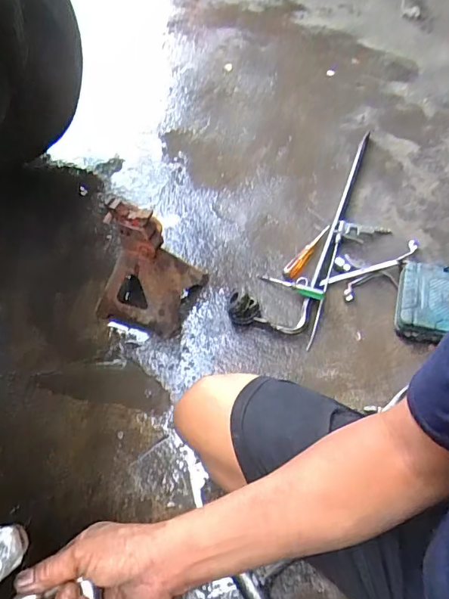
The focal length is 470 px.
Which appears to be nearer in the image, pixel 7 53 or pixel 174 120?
pixel 7 53

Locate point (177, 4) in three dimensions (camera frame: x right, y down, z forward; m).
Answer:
(-0.191, -1.194, 1.884)

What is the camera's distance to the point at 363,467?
1.320 ft

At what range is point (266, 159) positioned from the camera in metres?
1.33

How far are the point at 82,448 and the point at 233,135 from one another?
0.97m

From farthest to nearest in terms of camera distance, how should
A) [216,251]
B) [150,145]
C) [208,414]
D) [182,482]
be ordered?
[150,145]
[216,251]
[182,482]
[208,414]

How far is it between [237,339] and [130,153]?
67.4cm

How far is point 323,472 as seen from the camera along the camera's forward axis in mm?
405

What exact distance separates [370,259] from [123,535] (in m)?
0.84

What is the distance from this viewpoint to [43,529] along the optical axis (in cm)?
78.0

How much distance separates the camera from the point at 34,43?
39.56 inches

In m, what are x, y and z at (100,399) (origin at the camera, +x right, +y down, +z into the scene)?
(-0.247, 0.200, 0.931)

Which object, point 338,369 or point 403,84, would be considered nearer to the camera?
point 338,369

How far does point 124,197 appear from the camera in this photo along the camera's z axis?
1.26 metres

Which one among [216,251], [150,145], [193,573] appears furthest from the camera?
[150,145]

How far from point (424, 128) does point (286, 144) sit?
407 millimetres

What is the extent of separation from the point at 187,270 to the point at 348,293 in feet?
1.18

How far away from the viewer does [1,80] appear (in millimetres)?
1128

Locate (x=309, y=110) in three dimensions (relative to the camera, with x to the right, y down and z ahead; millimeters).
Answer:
(261, -580, 1427)

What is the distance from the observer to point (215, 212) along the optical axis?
121.0 cm

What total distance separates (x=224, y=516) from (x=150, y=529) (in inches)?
2.59

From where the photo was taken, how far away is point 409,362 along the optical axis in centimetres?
93.6

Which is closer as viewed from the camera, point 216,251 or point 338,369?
point 338,369
